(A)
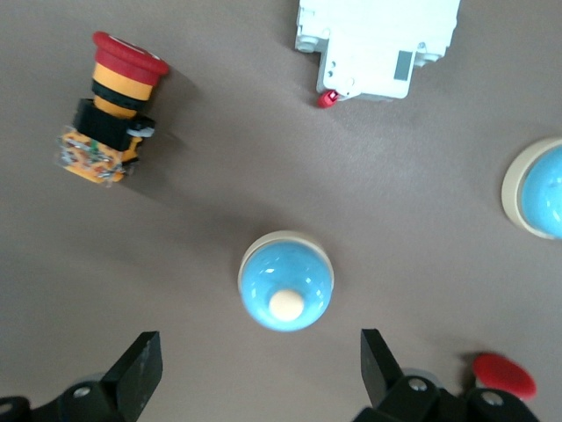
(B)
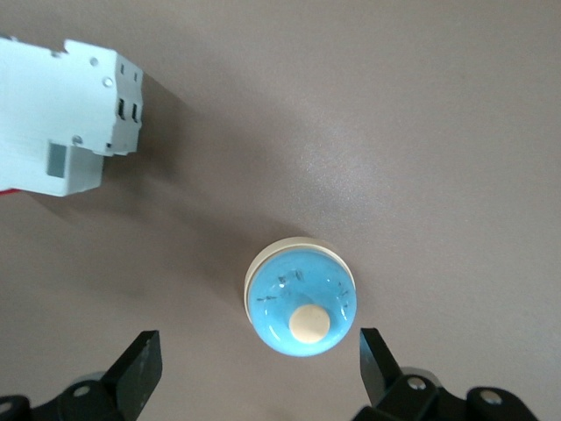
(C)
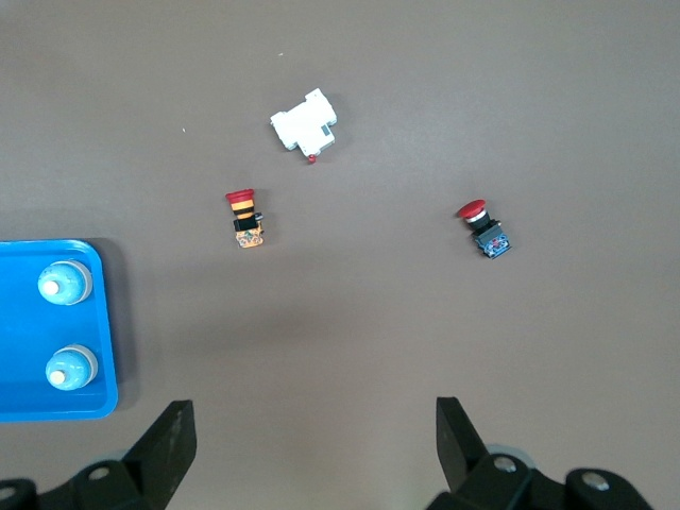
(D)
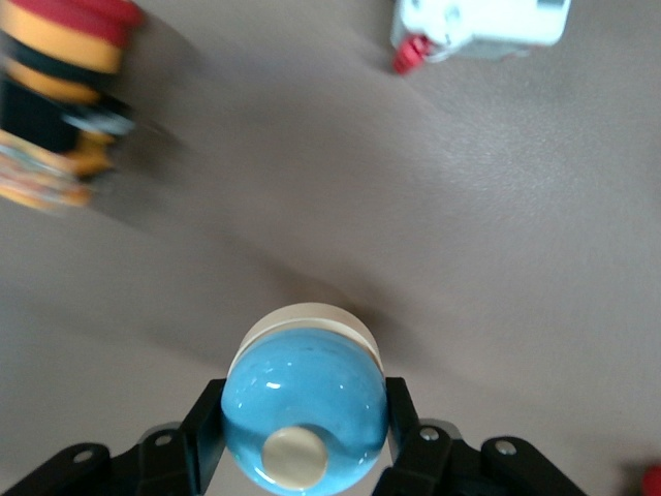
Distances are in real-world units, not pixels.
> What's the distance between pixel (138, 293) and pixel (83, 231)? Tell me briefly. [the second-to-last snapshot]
As the crow flies, pixel (138, 293) to pixel (83, 231) is 11.8cm.
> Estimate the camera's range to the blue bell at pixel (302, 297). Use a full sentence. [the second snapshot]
Measured from the camera, the blue bell at pixel (302, 297) is 16.6cm away.
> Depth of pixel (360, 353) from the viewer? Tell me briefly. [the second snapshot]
Pixel (360, 353) has a depth from the camera of 14.8cm.
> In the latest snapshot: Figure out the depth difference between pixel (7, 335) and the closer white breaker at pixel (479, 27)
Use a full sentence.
From the camera, pixel (7, 335) is more distant than the white breaker at pixel (479, 27) by 7.9cm.
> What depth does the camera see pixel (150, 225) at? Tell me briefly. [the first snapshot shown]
Pixel (150, 225) appears at a camera distance of 22.6cm.
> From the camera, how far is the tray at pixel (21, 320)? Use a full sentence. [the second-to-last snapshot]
The estimated depth of the tray at pixel (21, 320) from the camera is 60.1cm.
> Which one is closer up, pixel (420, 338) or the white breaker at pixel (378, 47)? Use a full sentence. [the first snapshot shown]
Measured from the camera, the closer of pixel (420, 338) and the white breaker at pixel (378, 47) is the white breaker at pixel (378, 47).
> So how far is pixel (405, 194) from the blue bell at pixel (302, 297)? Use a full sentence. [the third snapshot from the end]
The Euclidean distance from pixel (405, 194) to the blue bell at pixel (302, 297) measures 8.7cm.
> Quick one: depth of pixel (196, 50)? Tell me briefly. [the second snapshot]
The distance between the lens and pixel (196, 50) is 17.4cm.
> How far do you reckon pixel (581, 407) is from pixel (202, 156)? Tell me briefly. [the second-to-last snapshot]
Measured point to point, pixel (581, 407) and pixel (202, 156) are 66.9cm apart.
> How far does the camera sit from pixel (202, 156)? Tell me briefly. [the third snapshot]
The camera sees pixel (202, 156) at a depth of 56.8cm.
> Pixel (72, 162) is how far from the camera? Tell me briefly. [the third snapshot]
Along the camera's viewing axis, pixel (72, 162) is 57.0cm out.
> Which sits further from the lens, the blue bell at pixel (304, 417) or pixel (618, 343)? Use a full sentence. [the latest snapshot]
Checking pixel (618, 343) against the blue bell at pixel (304, 417), the farther from the camera turns out to be pixel (618, 343).
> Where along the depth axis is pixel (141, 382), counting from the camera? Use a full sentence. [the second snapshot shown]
Seen from the camera, pixel (141, 382) lies at a depth of 12.8cm.
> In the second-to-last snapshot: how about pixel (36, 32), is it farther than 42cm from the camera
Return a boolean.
True
